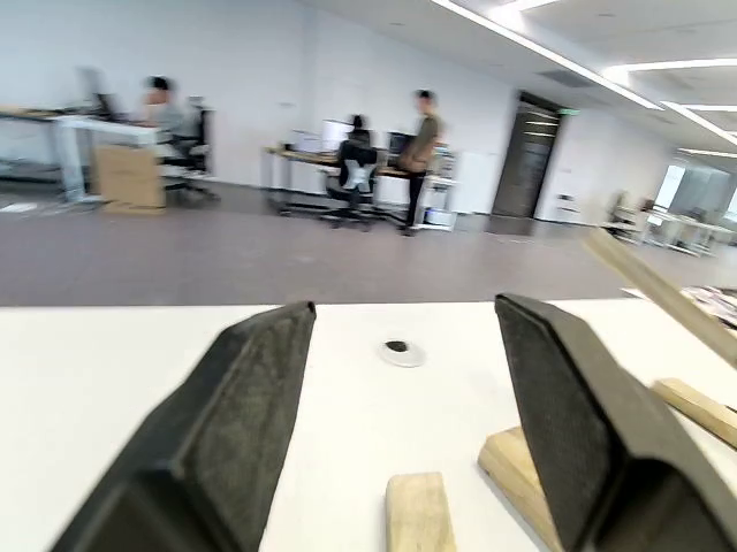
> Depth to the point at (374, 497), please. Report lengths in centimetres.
26.3 cm.
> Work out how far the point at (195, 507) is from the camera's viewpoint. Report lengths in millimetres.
56 mm.
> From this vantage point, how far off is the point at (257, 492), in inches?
2.6 in.
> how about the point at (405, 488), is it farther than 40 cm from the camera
No.
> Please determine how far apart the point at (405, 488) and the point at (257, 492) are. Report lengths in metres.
0.208 m.
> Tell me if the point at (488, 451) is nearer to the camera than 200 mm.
No.
